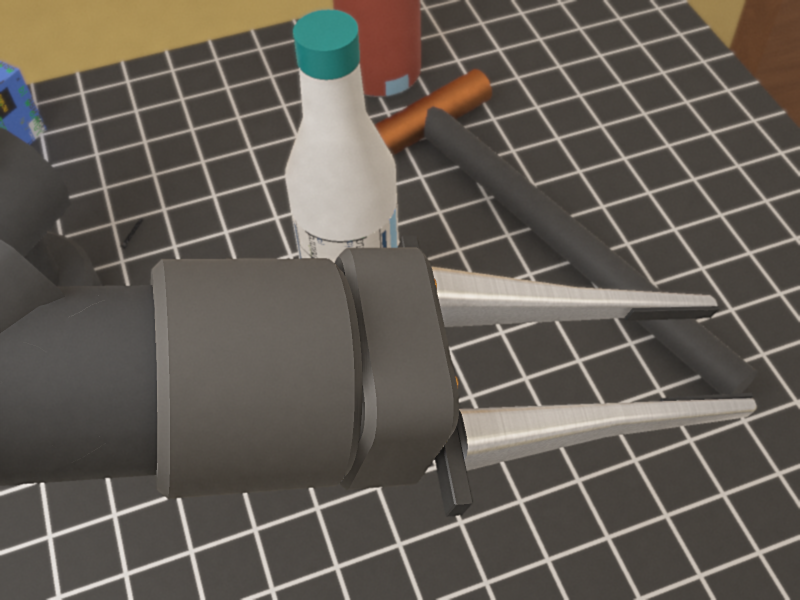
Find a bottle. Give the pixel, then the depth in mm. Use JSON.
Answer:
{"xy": [337, 147], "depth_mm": 464}

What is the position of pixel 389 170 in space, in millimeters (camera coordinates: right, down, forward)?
(-6, -69, 492)

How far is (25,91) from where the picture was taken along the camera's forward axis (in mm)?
689

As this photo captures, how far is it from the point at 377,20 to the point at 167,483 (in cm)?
49.0

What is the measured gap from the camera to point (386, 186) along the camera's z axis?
1.611ft

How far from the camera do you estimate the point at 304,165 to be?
47.7 centimetres

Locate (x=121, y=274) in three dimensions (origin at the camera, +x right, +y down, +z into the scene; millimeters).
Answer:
(-192, -18, 639)

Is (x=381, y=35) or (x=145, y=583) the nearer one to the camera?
(x=145, y=583)

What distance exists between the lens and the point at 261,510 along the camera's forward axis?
536mm

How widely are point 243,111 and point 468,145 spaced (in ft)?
0.615

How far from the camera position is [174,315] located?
0.250 metres

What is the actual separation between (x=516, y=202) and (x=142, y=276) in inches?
10.34

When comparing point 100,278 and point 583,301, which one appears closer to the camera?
point 583,301

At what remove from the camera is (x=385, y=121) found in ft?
2.247

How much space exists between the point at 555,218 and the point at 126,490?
32.4 centimetres

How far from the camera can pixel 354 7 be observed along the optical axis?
0.669m

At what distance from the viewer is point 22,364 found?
0.242 m

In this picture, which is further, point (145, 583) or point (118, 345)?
point (145, 583)
